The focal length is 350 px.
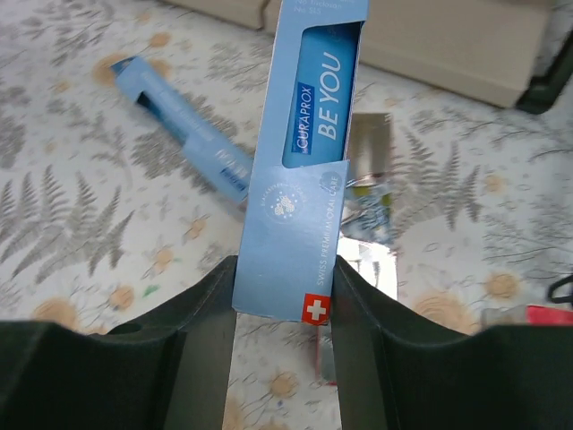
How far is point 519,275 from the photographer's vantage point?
25.5 centimetres

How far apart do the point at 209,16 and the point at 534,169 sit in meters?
0.33

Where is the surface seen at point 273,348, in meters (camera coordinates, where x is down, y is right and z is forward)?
(0.093, -0.010, 0.252)

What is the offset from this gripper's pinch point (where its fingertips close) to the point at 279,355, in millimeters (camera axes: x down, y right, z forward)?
(78, -4, 101)

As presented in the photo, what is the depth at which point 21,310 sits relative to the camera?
10.77 inches

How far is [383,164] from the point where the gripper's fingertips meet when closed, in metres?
0.13

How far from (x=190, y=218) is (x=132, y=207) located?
0.05m

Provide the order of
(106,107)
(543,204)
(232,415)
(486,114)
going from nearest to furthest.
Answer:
(232,415), (543,204), (486,114), (106,107)

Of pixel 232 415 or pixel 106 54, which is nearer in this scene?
pixel 232 415

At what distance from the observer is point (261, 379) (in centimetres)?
24.6

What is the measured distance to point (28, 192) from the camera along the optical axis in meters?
0.31

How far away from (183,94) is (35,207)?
0.16m

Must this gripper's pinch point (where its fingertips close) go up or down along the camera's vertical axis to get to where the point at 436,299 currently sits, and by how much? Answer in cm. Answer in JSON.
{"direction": "down", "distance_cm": 3.9}

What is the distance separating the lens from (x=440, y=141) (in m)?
0.29

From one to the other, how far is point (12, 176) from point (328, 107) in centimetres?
31.0

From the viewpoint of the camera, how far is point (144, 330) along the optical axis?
2.71 inches

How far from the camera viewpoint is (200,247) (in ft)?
0.92

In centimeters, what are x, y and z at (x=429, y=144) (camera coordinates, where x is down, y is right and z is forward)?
(-6.2, 11.9, 29.2)

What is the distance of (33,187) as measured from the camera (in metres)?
0.31

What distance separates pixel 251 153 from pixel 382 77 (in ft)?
0.45

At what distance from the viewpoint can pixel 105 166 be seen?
1.010ft

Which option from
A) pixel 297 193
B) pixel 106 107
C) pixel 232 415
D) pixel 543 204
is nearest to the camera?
pixel 232 415

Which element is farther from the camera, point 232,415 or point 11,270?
point 11,270

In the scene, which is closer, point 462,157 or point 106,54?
point 462,157

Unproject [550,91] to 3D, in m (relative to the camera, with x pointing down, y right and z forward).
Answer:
(-0.099, 0.205, 0.271)

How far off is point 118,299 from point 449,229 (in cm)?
26.1

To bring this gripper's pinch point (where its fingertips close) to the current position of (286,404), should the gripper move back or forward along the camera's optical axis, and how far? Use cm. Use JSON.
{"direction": "forward", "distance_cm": 9.1}
